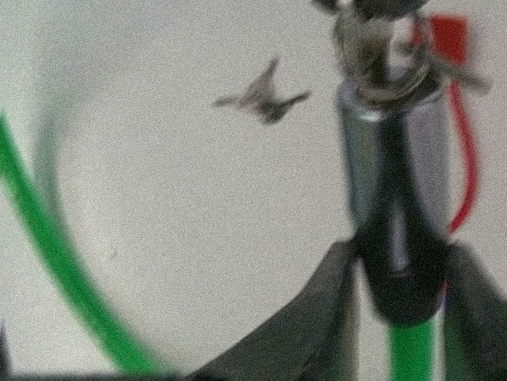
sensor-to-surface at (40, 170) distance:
42.9 centimetres
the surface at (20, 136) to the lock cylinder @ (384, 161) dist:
35.6 centimetres
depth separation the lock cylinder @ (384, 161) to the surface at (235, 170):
29.0 centimetres
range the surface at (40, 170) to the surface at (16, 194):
1.9 centimetres
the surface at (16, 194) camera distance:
42.3 centimetres
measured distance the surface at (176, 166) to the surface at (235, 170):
3.5 centimetres
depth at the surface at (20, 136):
43.6 centimetres
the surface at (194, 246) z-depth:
40.5 centimetres
